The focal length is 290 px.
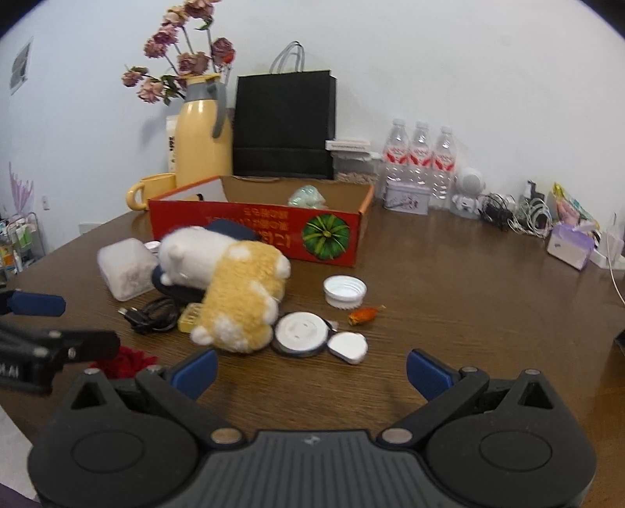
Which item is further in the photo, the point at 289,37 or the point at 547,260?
the point at 289,37

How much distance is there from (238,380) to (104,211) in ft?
4.111

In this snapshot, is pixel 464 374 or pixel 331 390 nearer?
pixel 464 374

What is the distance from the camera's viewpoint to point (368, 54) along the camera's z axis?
586 millimetres

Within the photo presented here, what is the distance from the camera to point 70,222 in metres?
1.101

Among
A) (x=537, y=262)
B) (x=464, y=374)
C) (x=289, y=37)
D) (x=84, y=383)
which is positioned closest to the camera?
(x=84, y=383)

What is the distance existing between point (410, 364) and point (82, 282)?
0.399 meters

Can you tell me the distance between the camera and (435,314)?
27.8cm

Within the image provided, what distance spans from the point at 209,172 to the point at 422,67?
60.9cm

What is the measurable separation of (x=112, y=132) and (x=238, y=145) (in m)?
0.667

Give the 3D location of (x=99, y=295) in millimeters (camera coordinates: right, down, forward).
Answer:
(-254, 16, 278)

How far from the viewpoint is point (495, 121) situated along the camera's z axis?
585 mm

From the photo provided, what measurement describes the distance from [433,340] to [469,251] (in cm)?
27.7

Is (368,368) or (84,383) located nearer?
(84,383)

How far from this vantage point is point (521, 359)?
21.2 cm

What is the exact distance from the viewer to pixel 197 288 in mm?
246

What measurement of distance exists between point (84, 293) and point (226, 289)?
0.772 ft

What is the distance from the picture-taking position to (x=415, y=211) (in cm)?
63.4

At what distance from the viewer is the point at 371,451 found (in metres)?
0.052

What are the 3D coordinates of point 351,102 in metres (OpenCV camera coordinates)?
(0.103, -0.479, 0.664)

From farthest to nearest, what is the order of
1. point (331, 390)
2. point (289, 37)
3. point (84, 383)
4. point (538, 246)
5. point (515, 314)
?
1. point (289, 37)
2. point (538, 246)
3. point (515, 314)
4. point (331, 390)
5. point (84, 383)

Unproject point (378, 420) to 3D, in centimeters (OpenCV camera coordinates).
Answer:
(4.2, 8.9, 16.9)

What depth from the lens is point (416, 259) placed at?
0.395 metres
